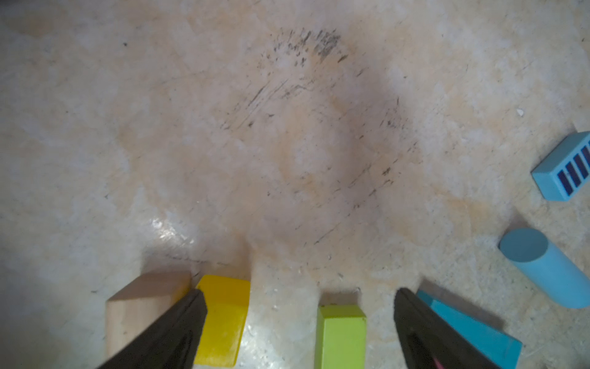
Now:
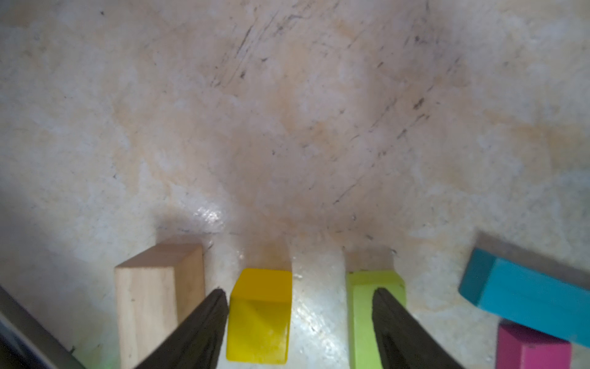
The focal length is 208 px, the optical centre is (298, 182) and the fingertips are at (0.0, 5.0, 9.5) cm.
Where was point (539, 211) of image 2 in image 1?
[462, 263]
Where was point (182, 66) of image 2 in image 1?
[196, 106]
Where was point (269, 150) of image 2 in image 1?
[265, 191]
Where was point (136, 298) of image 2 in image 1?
[129, 330]
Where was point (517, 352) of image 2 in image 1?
out of view
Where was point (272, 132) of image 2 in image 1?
[270, 176]
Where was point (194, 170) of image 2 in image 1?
[192, 200]
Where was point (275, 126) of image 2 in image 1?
[273, 171]
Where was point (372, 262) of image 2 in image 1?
[340, 297]
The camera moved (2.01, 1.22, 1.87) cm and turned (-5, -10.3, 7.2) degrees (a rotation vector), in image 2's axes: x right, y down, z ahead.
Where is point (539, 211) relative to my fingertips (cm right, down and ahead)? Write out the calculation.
Match in image 1: (462, 263)
Lens distortion: small, but non-square pixels can throw off triangulation
Estimated depth ~ 12.5 cm
Right of the camera = (x - centre x) * depth / focal length = (539 - 298) * 12.5 / 208 = 14.5 cm
Down from the camera = (y - centre y) * depth / focal length = (211 - 182) * 12.5 / 208 = 1.7 cm
Offset = (right, down, depth) - fingertips = (14.5, 1.7, 12.5) - (0.0, 5.0, 9.5) = (14.5, -3.3, 3.0) cm
If I closed now, would that point be between the fingertips? no
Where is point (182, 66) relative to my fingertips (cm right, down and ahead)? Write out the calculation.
Match in image 1: (196, 106)
Lens distortion: small
Corrected for the turn = (196, 106) rotated by (5, 10.3, -7.2) degrees = (227, 102)
Parallax in x = 227 - 182 = 45 px
Pixels from centre = 227 - 298 = -71 px
Depth = (focal length * move right - pixels from centre * move ahead) / parallax = (208 * 2.01 - (-71) * 1.87) / 45 = (418.08 - (-132.77)) / 45 = 550.85 / 45 = 12.2 cm
Right of the camera ~ -6.8 cm
Down from the camera ~ -6.4 cm
Offset = (right, down, depth) - fingertips = (-6.8, -6.4, 12.2) - (0.0, 5.0, 9.5) = (-6.8, -11.4, 2.7) cm
If I closed now, would that point be between the fingertips? no
